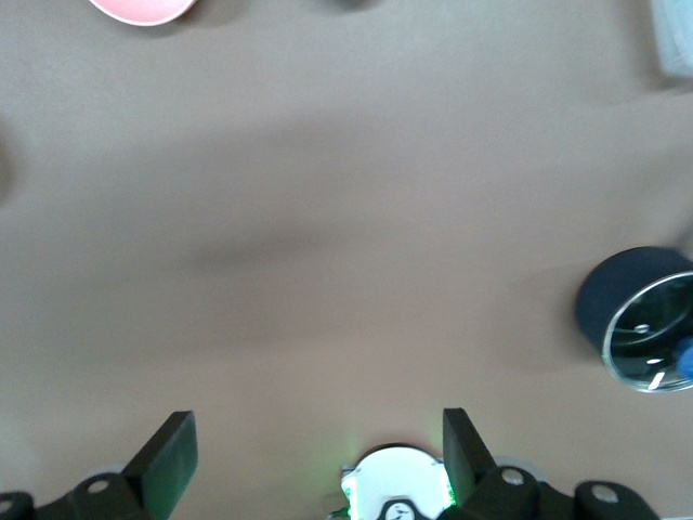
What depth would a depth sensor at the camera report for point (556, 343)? roughly 60.1 cm
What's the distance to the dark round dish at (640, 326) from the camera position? roughly 52.7 cm
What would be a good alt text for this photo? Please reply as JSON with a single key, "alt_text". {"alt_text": "Robot gripper's view of a mostly bare beige-grey surface, with a dark round container on the right and a pink round object partly visible at the top left"}
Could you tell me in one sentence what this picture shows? Looking past two dark gripper fingers, the picture shows a plain beige-grey surface with a dark, glass-rimmed round container at the right, part of a pink round item at the top left and a pale object in the top right corner.
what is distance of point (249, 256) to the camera roughly 55.3 cm
